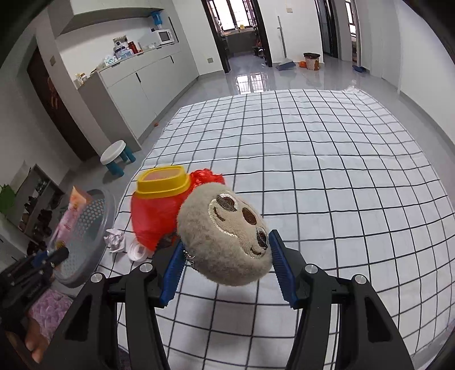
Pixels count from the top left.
[request] Any idea how wide the beige plush is? In meters, please. Use a full sentence.
[reply] The physical width of the beige plush comes out to 0.070 m.
